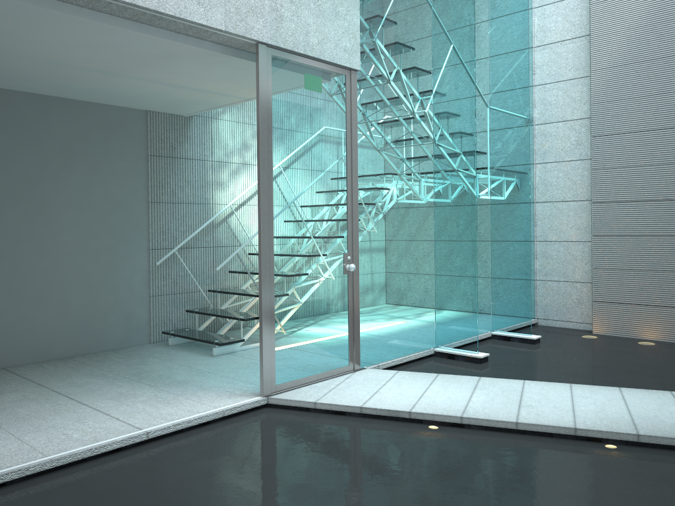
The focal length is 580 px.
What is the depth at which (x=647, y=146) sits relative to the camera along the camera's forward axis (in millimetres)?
5183

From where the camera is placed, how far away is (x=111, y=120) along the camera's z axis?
478 centimetres

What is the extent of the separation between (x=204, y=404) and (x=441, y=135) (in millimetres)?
2713

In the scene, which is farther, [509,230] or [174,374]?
[509,230]

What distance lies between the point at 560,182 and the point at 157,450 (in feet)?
15.4

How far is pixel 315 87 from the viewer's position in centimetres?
371

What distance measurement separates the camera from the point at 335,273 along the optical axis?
3.84 metres

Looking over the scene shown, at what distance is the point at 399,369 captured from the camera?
423cm

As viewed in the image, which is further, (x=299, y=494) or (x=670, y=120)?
(x=670, y=120)

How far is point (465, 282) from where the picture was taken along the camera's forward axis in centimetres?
451

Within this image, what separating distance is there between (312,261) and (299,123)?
2.83 feet

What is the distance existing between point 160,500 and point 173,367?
1950mm

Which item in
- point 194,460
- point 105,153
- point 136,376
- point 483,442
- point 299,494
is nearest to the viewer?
point 299,494

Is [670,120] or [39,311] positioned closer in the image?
[39,311]

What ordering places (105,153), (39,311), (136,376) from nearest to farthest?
(136,376) → (39,311) → (105,153)

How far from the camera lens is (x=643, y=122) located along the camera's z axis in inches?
205

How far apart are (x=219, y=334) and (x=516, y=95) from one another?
3310 millimetres

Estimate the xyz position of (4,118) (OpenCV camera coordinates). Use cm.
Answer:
(-239, -82, 418)

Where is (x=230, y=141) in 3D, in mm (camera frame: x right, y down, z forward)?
(-1033, -876, 5636)

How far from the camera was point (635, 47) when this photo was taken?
524 centimetres

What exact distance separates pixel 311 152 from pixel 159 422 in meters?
1.79

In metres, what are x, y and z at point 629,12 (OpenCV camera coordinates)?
(2.64, -1.99, 5.28)

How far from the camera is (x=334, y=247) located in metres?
3.83
